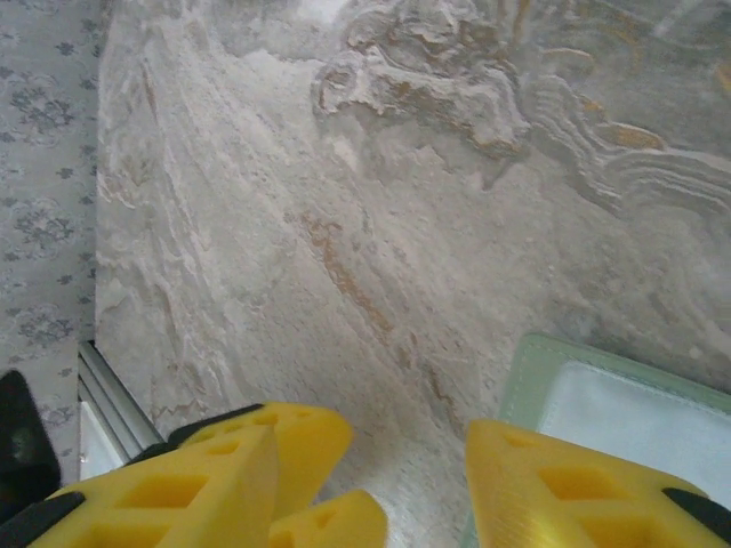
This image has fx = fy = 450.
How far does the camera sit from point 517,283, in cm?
14.1 centimetres
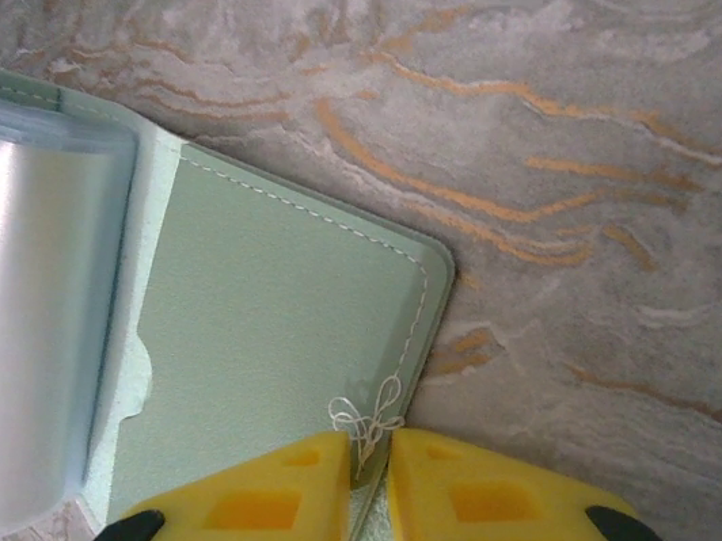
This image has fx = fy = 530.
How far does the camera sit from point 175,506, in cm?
6.7 centimetres
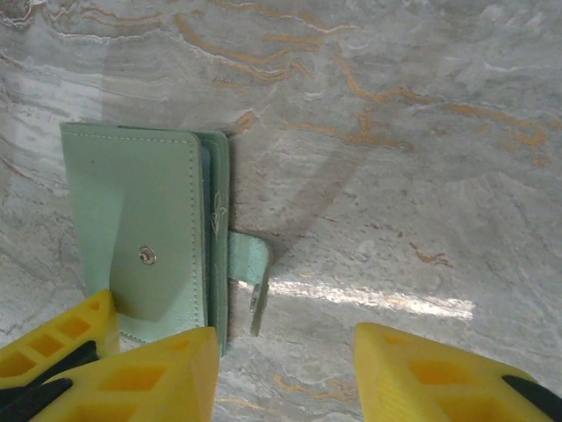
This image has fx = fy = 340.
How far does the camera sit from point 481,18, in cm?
10.2 centimetres
